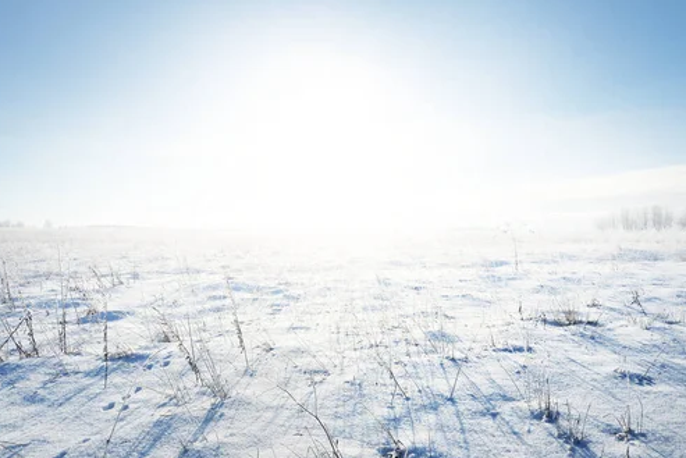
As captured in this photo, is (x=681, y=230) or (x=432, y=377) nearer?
(x=432, y=377)

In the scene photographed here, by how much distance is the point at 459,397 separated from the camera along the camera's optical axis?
3106 millimetres

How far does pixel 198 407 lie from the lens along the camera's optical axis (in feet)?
9.93

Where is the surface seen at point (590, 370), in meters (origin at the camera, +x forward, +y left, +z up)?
(3.47, -2.32, -1.34)

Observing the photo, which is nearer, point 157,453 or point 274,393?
point 157,453

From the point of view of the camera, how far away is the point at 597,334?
4.49 m

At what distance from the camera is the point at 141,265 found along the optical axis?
1204cm

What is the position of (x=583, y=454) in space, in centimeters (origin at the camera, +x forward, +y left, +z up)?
(236, -155, -146)

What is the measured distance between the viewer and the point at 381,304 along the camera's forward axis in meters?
6.62

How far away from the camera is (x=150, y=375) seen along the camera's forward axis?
144 inches

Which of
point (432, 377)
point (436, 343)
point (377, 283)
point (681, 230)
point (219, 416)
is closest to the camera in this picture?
point (219, 416)

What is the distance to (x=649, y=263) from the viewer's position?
423 inches

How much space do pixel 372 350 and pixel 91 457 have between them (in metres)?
2.68

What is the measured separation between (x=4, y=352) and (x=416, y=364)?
4.46 m

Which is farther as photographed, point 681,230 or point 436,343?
point 681,230

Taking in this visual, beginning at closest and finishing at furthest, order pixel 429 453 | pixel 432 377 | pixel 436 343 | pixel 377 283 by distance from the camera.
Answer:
pixel 429 453, pixel 432 377, pixel 436 343, pixel 377 283

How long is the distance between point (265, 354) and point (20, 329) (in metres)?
3.54

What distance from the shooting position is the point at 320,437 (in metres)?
2.64

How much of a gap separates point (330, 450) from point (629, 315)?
16.1ft

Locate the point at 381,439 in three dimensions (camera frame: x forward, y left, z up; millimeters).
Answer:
(2591, -276, -1495)

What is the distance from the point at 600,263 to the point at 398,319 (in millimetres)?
9070

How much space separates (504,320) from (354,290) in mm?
3482

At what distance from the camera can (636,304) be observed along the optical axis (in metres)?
5.93
